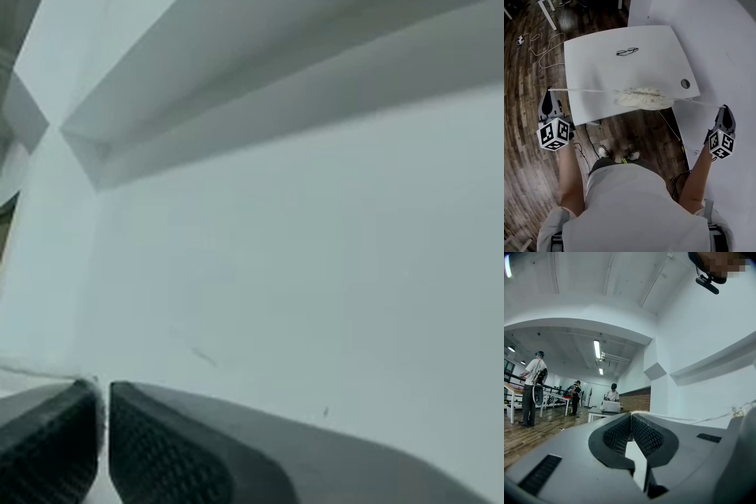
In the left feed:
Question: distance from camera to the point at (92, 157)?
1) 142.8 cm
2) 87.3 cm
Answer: 2) 87.3 cm

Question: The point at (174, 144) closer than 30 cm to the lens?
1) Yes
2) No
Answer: 2) No

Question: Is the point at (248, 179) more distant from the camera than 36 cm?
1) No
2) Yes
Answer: 2) Yes

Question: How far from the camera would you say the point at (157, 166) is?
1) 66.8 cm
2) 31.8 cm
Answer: 1) 66.8 cm

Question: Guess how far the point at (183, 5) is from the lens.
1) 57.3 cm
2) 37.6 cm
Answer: 2) 37.6 cm

